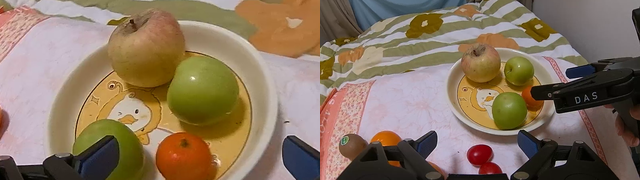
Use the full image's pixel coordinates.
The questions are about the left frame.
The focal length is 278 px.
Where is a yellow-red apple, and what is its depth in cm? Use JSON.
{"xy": [146, 47], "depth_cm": 22.0}
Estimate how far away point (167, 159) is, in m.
0.18
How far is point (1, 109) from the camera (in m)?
0.28
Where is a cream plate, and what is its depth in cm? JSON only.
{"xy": [263, 82], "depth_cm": 21.8}
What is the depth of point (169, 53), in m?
0.23
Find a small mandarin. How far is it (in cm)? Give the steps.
Position in the image: (183, 160)
Endpoints: (161, 174), (210, 150)
Span in pixels = √((210 - 161)² + (174 - 150)²) = 55 px
Real span ≈ 3.7 cm
Depth = focal length · real span / span in pixels = 278 · 3.7 / 55 = 18.7 cm
